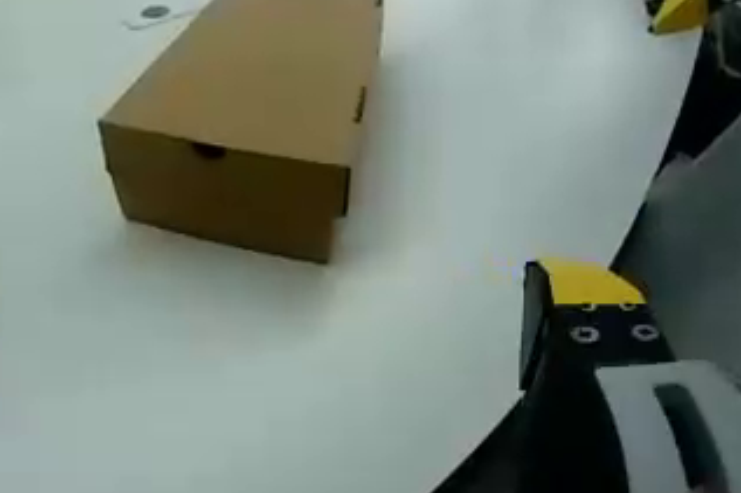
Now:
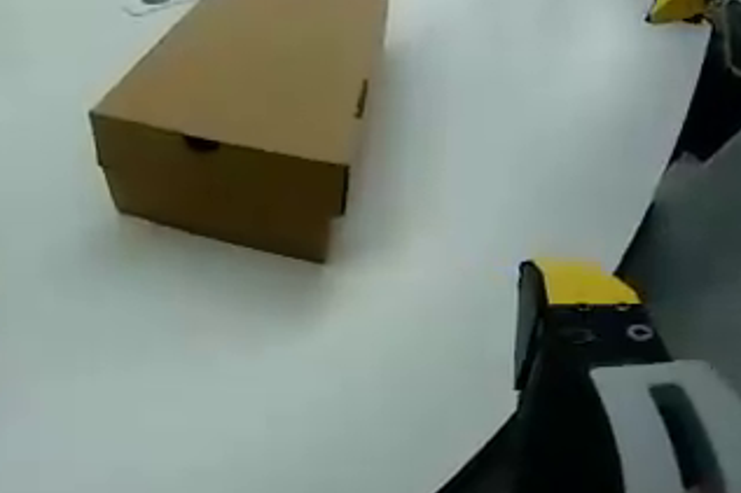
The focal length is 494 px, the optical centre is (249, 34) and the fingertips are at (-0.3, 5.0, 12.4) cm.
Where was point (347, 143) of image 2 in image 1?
[347, 147]
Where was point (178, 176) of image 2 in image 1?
[185, 182]
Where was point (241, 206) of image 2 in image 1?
[246, 210]
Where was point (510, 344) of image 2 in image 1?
[515, 343]
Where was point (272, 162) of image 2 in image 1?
[276, 166]
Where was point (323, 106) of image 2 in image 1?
[323, 112]
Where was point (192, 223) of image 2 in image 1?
[199, 228]
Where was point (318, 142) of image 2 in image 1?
[319, 147]
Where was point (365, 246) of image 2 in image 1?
[366, 249]
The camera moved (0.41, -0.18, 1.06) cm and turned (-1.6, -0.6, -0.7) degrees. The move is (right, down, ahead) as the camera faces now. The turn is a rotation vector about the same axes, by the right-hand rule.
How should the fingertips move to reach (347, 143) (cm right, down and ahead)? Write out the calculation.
In image 1: (347, 147)
Lens distortion: small
Without the rotation = (347, 147) rotated by (1.6, 0.6, 0.7) degrees = (350, 134)
Parallax in y = 134 - 143 = -9 px, too small to triangulate
Depth ≈ 25.4 cm
Right of the camera ≈ 5.2 cm
Down from the camera ≈ 5.8 cm
Offset = (right, down, depth) - fingertips = (5.2, 5.8, 25.4) - (-0.3, 5.0, 12.4) = (5.5, 0.8, 13.0) cm
Would the fingertips close on that exact spot? no
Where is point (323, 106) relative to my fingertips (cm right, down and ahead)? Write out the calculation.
In image 1: (323, 112)
Lens distortion: small
Without the rotation = (323, 112) rotated by (1.6, 0.6, 0.7) degrees = (327, 99)
Parallax in y = 99 - 106 = -7 px, too small to triangulate
Depth ≈ 28.5 cm
Right of the camera = (x - centre x) × depth / focal length = (323 - 249) × 28.5 / 494 = 4.3 cm
Down from the camera = (y - centre y) × depth / focal length = (106 - 34) × 28.5 / 494 = 4.2 cm
Offset = (right, down, depth) - fingertips = (4.3, 4.2, 28.5) - (-0.3, 5.0, 12.4) = (4.6, -0.8, 16.1) cm
Would the fingertips close on that exact spot? no
